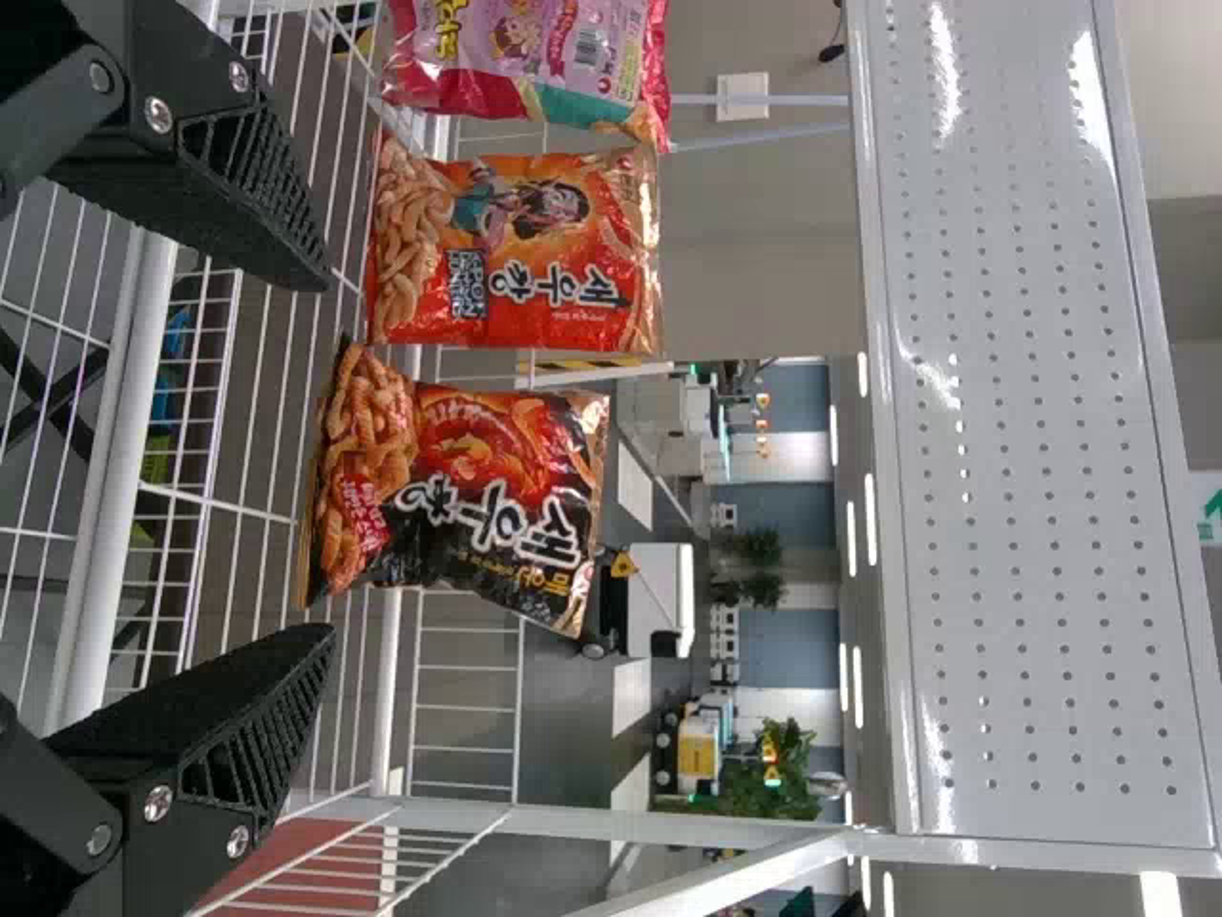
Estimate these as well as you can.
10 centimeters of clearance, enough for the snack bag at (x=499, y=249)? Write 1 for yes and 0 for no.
0
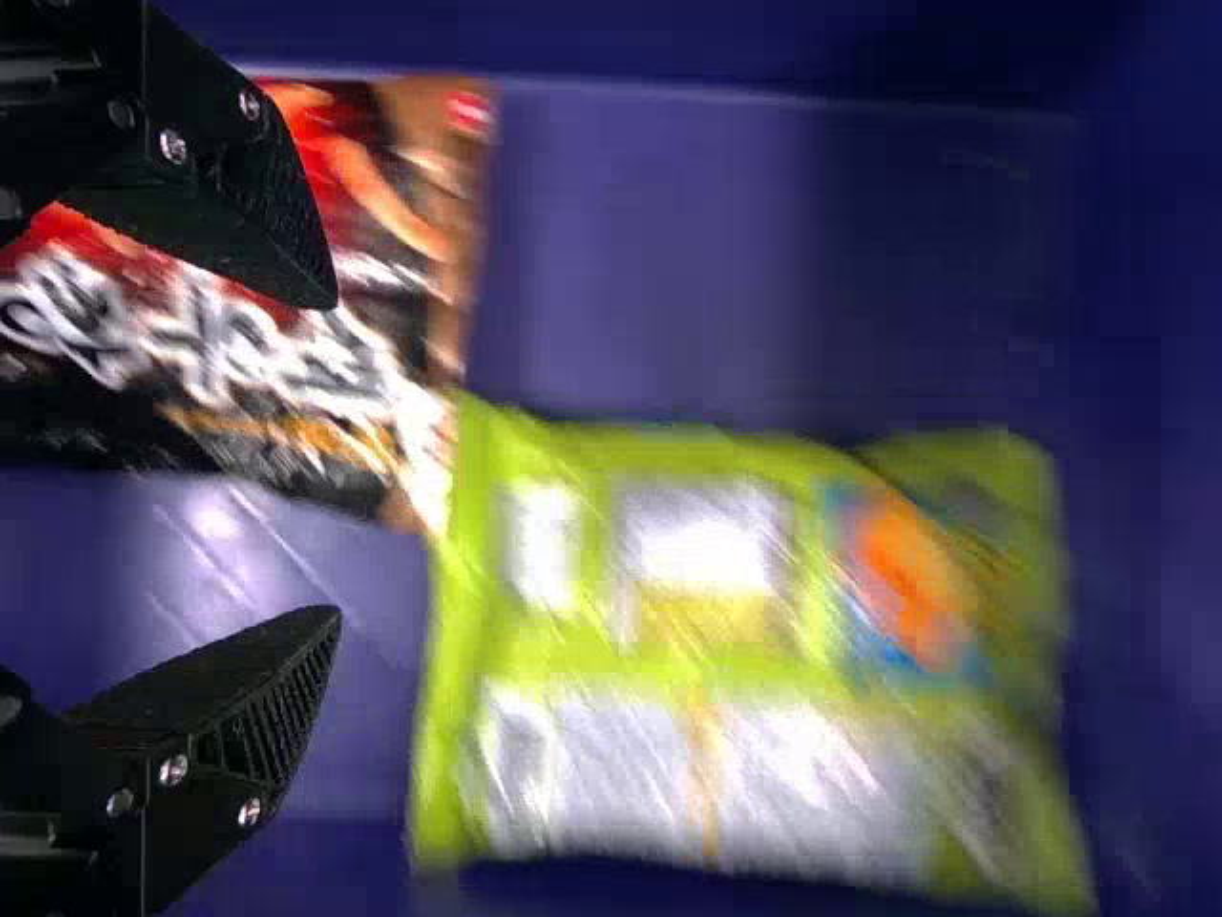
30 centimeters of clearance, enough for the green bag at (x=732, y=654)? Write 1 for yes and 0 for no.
1
